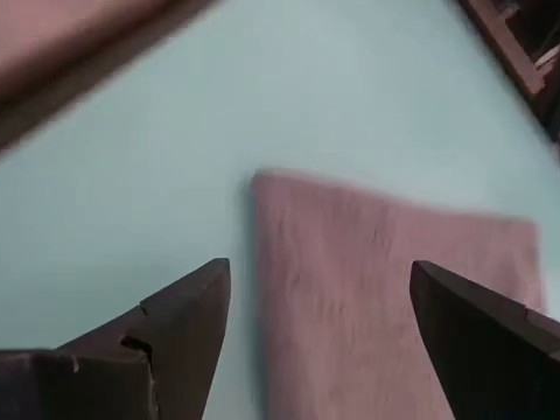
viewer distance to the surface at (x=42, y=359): 36 millimetres.
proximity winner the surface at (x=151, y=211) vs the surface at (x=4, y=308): The surface at (x=4, y=308).
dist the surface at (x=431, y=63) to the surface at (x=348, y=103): 114 millimetres.
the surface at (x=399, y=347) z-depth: 176 millimetres.
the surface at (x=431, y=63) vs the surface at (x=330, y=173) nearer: The surface at (x=330, y=173).
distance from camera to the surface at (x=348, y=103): 206 millimetres.
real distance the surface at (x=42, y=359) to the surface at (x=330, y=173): 158 millimetres.
